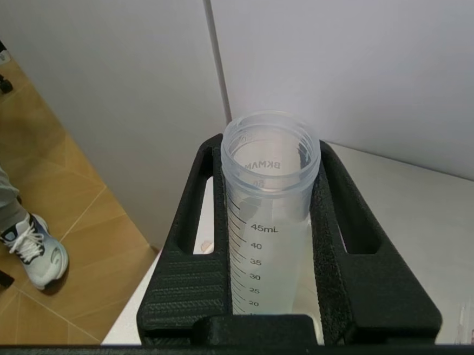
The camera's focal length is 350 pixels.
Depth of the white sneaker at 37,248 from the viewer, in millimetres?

approx. 1124 mm

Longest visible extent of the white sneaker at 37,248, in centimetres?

approx. 22.6 cm

